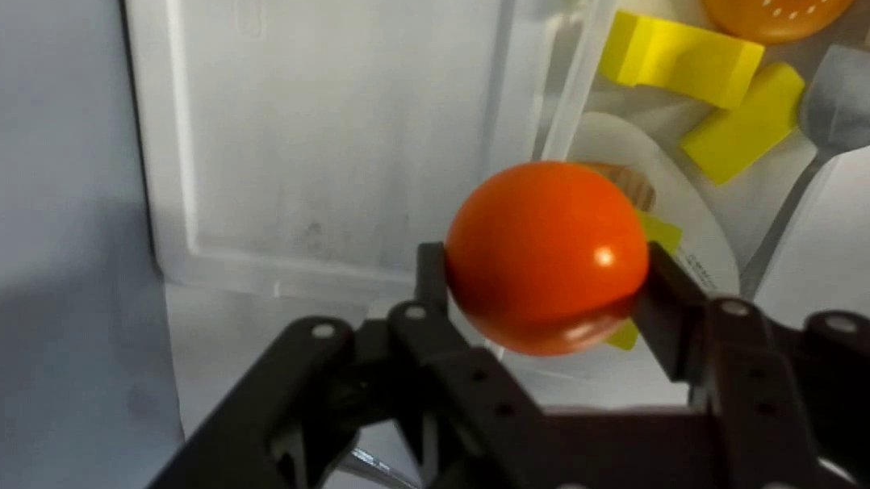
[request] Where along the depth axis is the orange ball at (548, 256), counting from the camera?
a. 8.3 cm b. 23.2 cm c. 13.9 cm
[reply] c. 13.9 cm
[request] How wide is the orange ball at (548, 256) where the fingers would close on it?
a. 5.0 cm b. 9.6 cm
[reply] a. 5.0 cm
